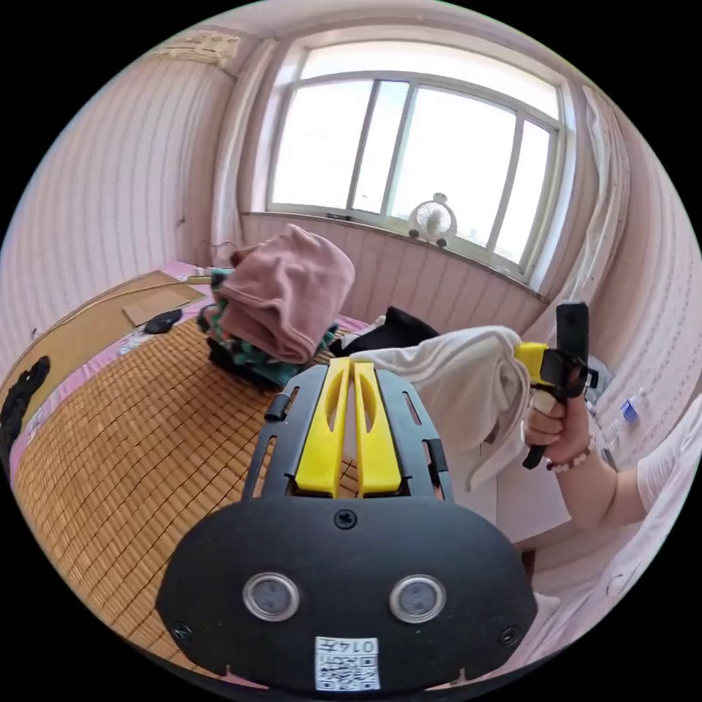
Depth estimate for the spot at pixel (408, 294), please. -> The depth is 1.383 m.
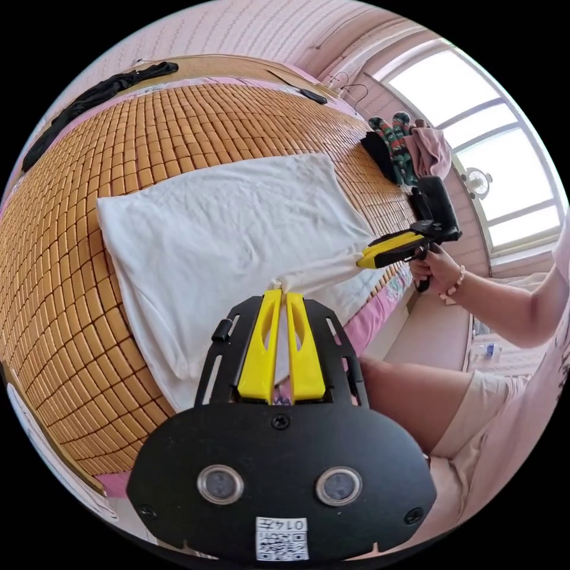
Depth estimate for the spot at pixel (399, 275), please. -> The depth is 0.465 m.
